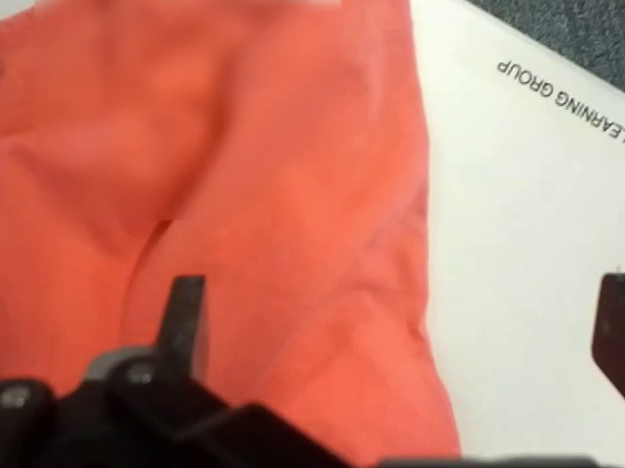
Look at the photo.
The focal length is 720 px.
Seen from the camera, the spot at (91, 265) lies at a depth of 11.9 inches.
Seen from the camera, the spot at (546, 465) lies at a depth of 3.9 inches.
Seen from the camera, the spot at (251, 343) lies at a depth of 11.7 inches.
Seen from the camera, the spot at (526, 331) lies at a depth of 13.9 inches.
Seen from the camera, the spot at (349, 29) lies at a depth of 11.8 inches.
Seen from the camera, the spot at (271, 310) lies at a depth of 11.7 inches.
